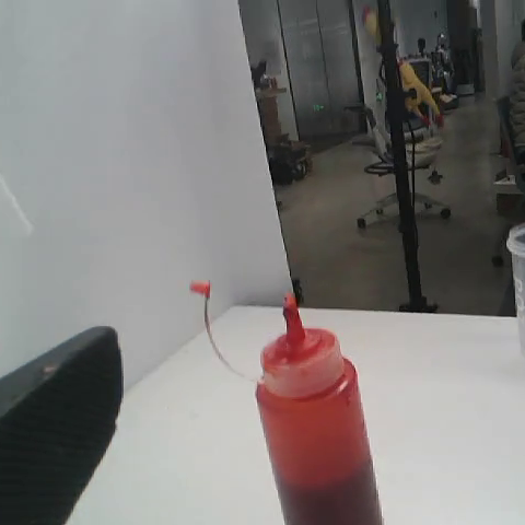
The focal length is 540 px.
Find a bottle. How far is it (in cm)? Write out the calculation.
Pixel: (315, 432)
Opposite edges: (262, 422), (361, 404)
Apparent size = sqrt((361 - 262)^2 + (422 - 404)^2) = 101 px
Real size: about 6.6 cm
Distance from the camera = focal length * real size / apparent size = 540 * 6.6 / 101 = 35.3 cm
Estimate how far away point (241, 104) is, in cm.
80.0
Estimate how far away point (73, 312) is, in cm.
61.9
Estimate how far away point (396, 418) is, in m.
0.554
